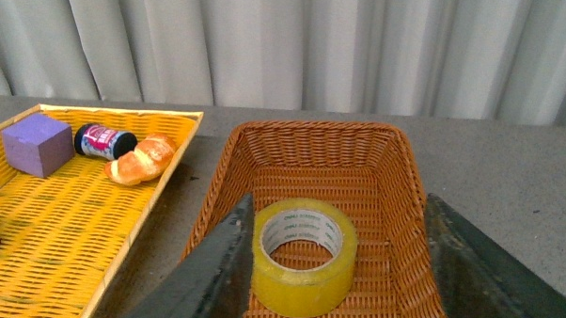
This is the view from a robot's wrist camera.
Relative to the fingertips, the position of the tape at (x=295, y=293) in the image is lower.
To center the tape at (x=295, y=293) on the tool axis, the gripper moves 1in to the left and 9in down.
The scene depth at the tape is 13in.
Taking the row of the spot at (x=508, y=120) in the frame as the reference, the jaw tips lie below it.
